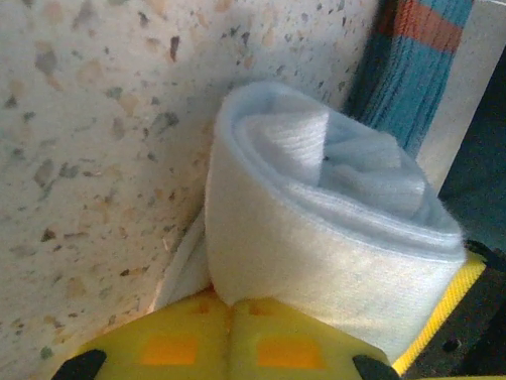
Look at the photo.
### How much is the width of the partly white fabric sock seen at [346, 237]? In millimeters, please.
52 mm.

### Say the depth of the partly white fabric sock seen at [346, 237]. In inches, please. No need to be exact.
3 in.

